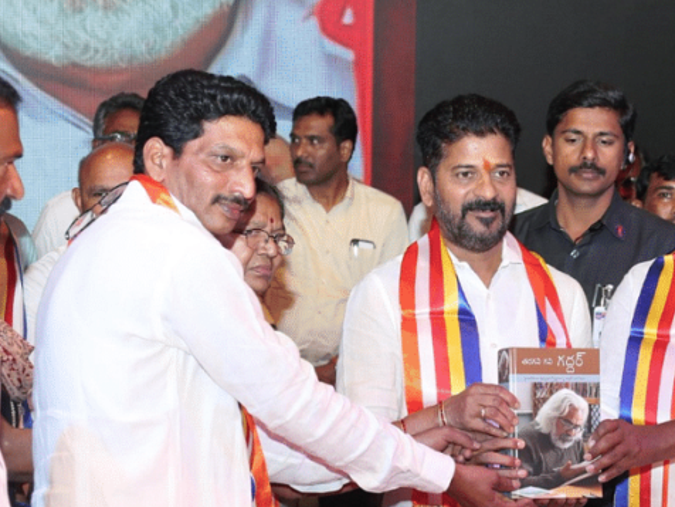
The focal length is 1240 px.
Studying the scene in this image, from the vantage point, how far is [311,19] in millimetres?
5656

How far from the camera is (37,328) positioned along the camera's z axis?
237 centimetres

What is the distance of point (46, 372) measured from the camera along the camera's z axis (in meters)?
2.30

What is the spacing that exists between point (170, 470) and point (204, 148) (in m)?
0.65

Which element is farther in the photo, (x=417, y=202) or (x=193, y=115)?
(x=417, y=202)

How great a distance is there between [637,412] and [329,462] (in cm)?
84

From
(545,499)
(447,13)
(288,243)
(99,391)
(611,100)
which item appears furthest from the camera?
(447,13)

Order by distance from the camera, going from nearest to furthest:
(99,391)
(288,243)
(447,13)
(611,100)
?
(99,391), (288,243), (611,100), (447,13)

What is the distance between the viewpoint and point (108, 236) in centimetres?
229

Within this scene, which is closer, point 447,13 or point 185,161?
point 185,161

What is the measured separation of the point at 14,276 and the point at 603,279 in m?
1.74

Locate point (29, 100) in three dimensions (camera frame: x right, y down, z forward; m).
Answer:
(-1.33, -0.66, 5.58)

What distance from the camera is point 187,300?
2.24 meters

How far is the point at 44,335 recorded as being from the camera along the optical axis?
231cm

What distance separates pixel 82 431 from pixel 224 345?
0.28 metres

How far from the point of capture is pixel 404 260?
3164 mm

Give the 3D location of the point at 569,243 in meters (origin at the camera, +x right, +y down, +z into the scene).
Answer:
(0.74, -0.03, 3.94)

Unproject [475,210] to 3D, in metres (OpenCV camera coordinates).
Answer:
(0.34, -0.11, 3.07)

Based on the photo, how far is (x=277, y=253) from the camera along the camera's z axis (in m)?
3.32

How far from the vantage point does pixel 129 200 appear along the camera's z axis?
7.72 feet

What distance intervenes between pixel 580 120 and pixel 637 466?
162cm

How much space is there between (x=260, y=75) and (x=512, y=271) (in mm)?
2791
